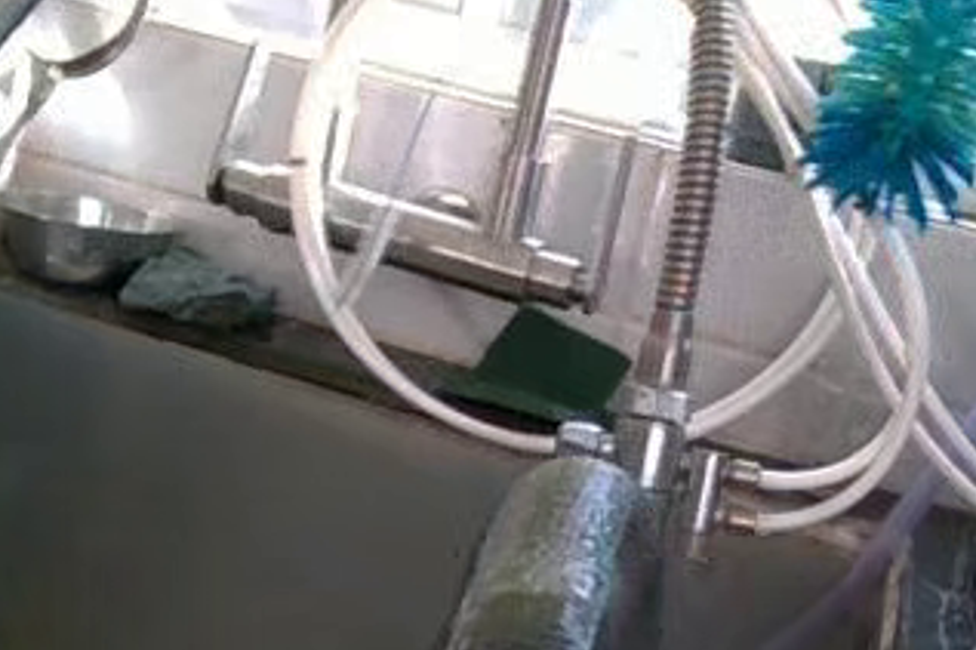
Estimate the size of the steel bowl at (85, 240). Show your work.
True span ≈ 7.6 cm
Edge pixels: (5, 234), (167, 247)
Span in the image = sqrt((167 - 5)^2 + (247 - 234)^2) = 163 px
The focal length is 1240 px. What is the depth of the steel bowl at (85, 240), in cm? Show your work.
Distance = focal length * true span / span in the image = 1240 * 7.6 / 163 = 57.8 cm
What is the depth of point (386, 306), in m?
0.569
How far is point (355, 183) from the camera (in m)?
0.599
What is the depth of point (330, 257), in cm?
55.3
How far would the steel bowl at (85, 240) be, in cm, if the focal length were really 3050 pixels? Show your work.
Distance = focal length * true span / span in the image = 3050 * 7.6 / 163 = 142.2 cm
